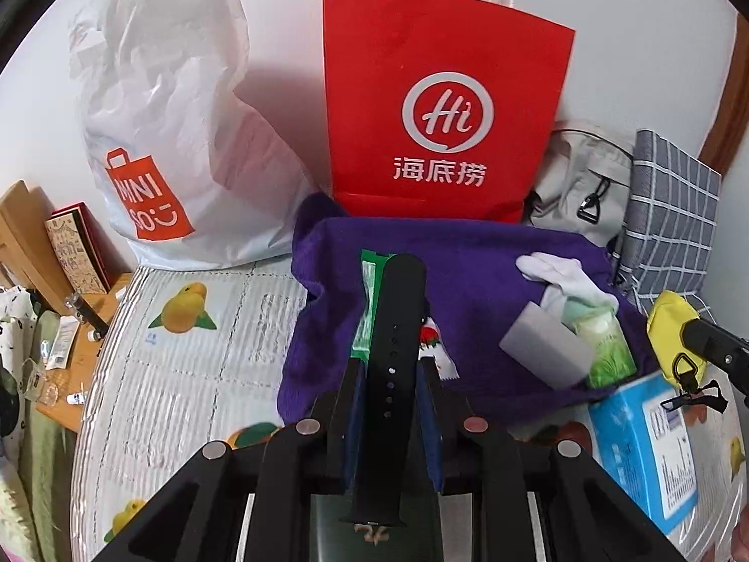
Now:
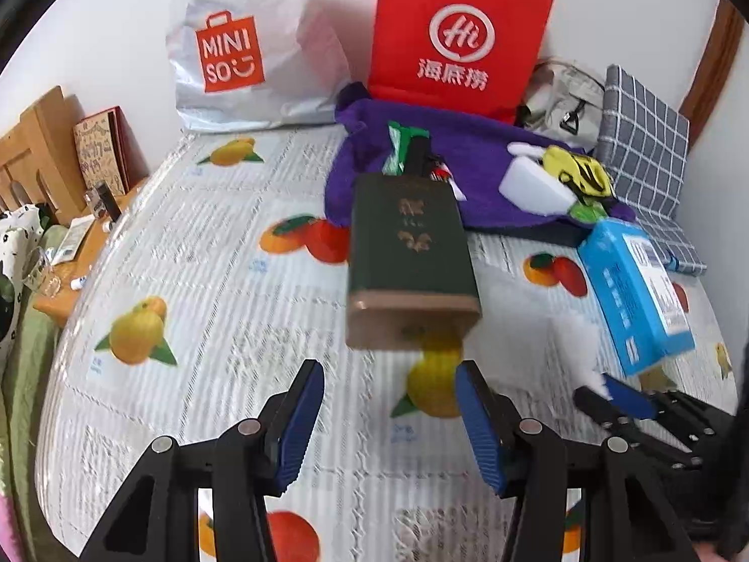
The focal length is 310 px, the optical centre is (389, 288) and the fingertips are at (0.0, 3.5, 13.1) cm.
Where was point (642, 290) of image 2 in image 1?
[650, 475]
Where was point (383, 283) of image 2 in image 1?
out of view
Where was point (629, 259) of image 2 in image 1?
[644, 438]
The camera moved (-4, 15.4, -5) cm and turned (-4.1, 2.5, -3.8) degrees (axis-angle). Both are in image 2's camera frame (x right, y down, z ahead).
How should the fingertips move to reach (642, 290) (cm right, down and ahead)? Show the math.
Same point in image 1: (650, 475)
Lens distortion: too large to triangulate
Depth ≈ 21.6 cm
Right of the camera ≈ 23.5 cm
Down from the camera ≈ 0.2 cm
From the fingertips = (right, down, depth) - fingertips = (23.5, 0.2, 21.6) - (0.0, 3.5, 13.1) = (23.5, -3.3, 8.5) cm
Between the fingers? no
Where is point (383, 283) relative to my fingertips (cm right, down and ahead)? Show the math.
Same point in image 1: out of view, so can't triangulate
Depth ≈ 17.3 cm
Right of the camera = (x - centre x) · depth / focal length = (383 - 389) · 17.3 / 310 = -0.3 cm
Down from the camera = (y - centre y) · depth / focal length = (283 - 288) · 17.3 / 310 = -0.3 cm
From the fingertips = (right, down, depth) - fingertips = (-0.3, -0.3, 17.3) - (0.0, 3.5, 13.1) = (-0.3, -3.8, 4.2) cm
Between the fingers? no
